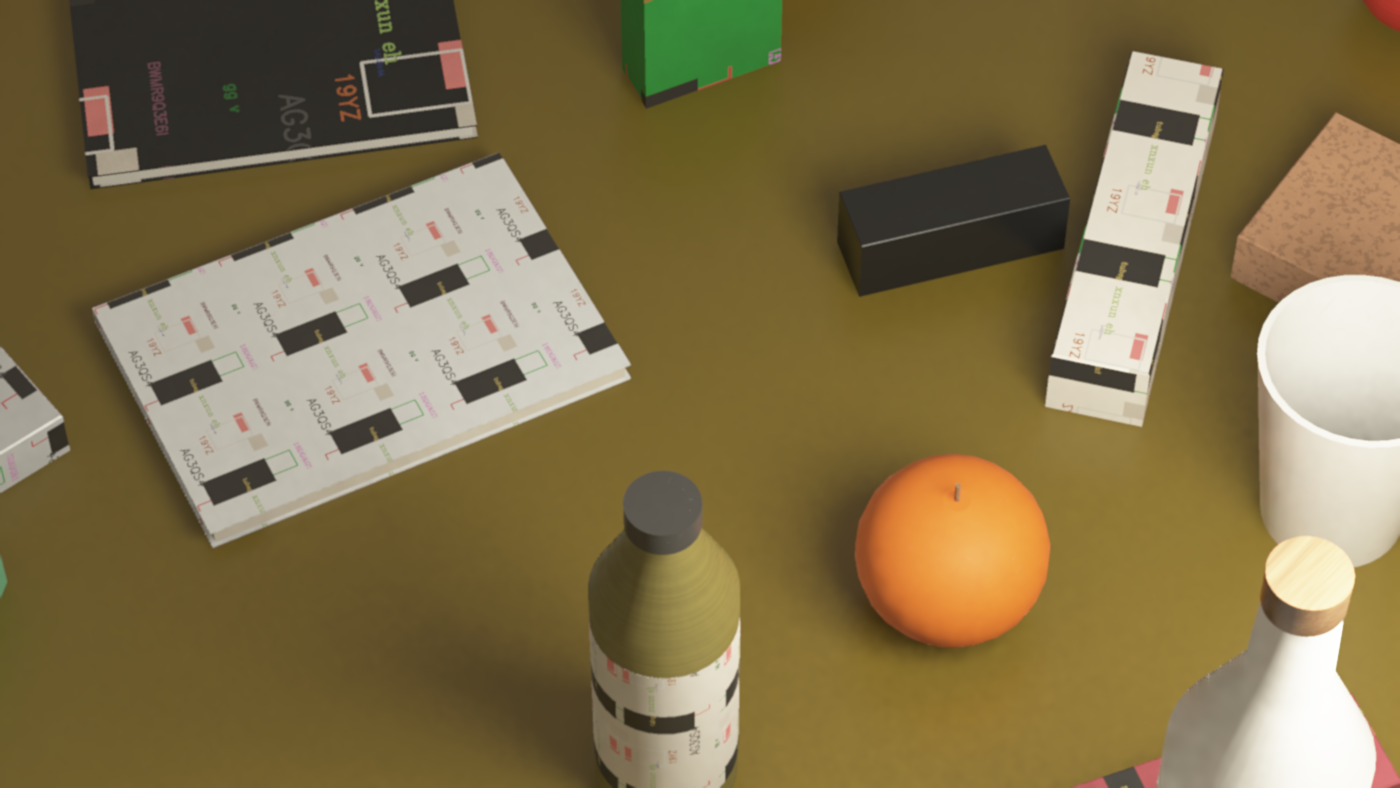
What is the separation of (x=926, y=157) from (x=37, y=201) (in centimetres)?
41.4

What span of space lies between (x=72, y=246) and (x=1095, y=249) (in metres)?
0.47

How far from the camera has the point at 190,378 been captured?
173.7cm

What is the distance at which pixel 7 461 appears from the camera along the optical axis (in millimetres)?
1701

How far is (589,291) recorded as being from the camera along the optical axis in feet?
5.84

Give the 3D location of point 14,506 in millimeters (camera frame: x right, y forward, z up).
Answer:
(-300, 1710, -49)

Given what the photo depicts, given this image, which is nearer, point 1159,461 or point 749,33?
point 1159,461

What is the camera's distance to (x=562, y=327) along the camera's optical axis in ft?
5.75

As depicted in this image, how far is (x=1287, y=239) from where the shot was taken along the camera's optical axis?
5.765 feet

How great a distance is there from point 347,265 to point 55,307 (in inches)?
5.27

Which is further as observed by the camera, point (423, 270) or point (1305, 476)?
point (423, 270)

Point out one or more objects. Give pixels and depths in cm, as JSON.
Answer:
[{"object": "cup", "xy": [1342, 393], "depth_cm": 169.5}, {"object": "bottle", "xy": [664, 645], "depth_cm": 150.6}]

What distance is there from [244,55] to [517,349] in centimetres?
22.1

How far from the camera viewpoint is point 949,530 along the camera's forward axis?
1613mm

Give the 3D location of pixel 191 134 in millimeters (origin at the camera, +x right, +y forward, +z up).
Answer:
(-237, 1823, 121)

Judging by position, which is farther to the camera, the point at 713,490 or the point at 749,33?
the point at 749,33

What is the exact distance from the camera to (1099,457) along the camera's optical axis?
1.73m

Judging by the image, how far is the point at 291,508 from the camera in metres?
1.71
